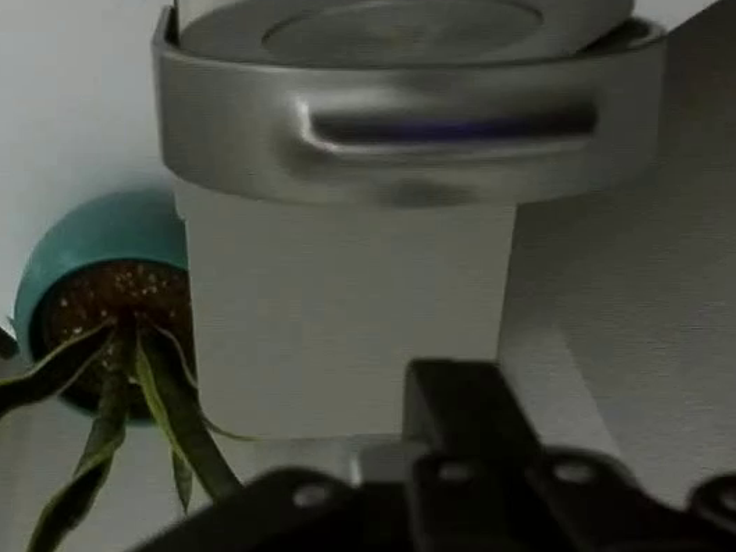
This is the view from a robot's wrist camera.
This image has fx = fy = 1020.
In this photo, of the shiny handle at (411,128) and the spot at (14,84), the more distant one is the spot at (14,84).
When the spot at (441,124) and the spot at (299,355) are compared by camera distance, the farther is the spot at (299,355).
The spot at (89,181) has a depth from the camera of 65.4cm.
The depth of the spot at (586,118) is 18.8cm.
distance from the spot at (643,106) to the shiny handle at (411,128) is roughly 5.1cm
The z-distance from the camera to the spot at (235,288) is 34.2cm.
